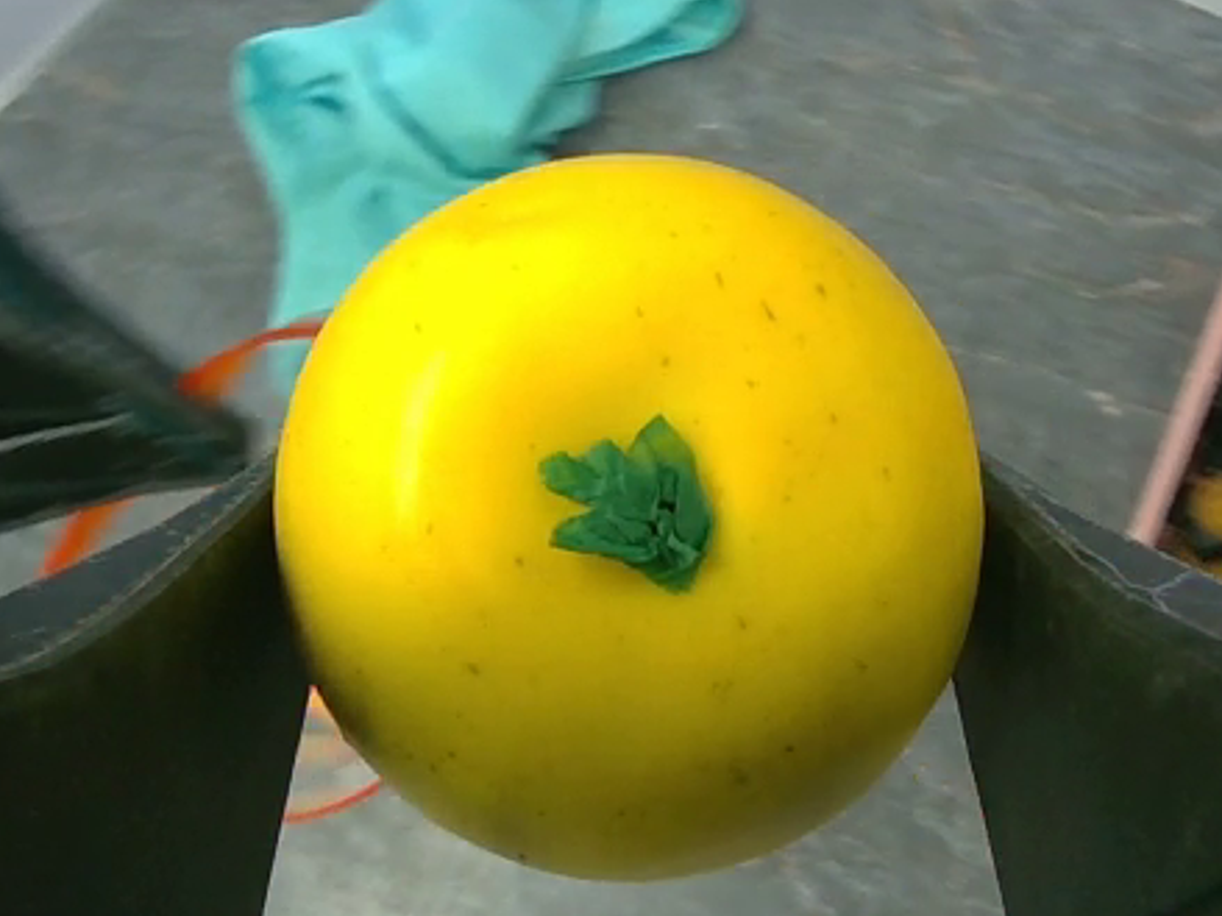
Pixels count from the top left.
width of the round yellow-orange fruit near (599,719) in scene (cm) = 7
